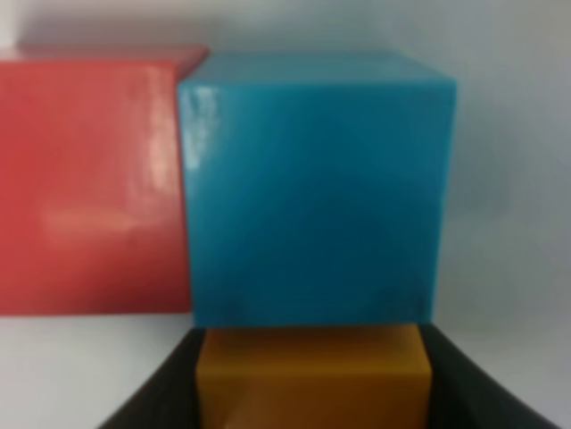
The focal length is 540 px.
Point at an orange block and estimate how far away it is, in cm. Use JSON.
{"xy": [319, 377], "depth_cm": 9.8}
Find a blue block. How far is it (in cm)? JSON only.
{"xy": [316, 155], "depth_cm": 8.1}
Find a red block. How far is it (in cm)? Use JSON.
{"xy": [94, 237], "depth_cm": 8.8}
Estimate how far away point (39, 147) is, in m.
0.08
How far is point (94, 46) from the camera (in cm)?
11.1
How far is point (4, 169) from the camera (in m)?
0.08
